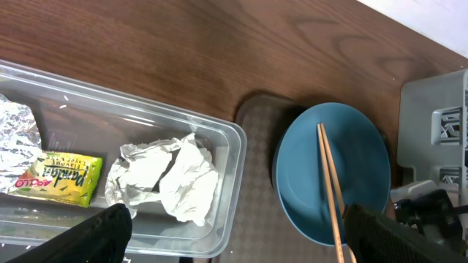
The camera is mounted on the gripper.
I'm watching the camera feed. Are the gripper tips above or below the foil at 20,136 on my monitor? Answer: In the photo, the gripper tips are below the foil at 20,136.
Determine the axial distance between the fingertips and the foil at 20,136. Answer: I'd say 15.0 centimetres.
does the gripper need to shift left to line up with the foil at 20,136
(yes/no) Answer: yes
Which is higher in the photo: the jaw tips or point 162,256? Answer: The jaw tips are higher in the photo.
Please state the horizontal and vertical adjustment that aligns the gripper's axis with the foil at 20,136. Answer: It's 22.8 centimetres left and 4.1 centimetres down in the gripper's frame.
